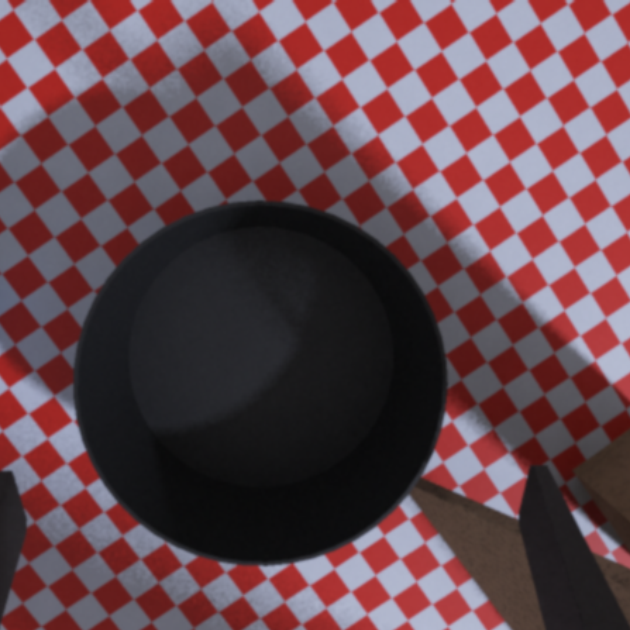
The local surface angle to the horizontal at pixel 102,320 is 80°.
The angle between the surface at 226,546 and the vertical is 10°.
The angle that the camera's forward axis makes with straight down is 9°.
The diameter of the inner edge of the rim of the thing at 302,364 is 4 inches.
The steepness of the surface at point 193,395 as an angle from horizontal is 0°.
